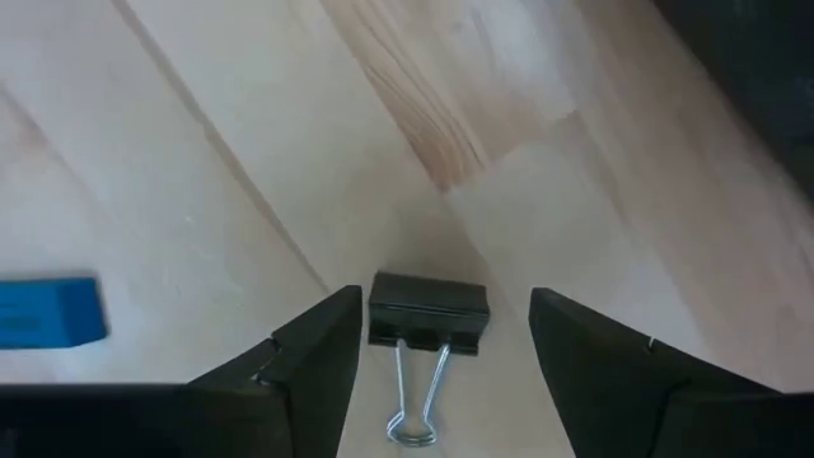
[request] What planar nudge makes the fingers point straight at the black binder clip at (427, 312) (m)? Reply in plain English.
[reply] Slide 0.005 meters to the left and 0.004 meters down.
